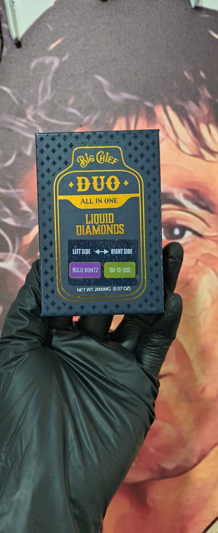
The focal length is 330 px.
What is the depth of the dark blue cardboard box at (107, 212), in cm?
22.9
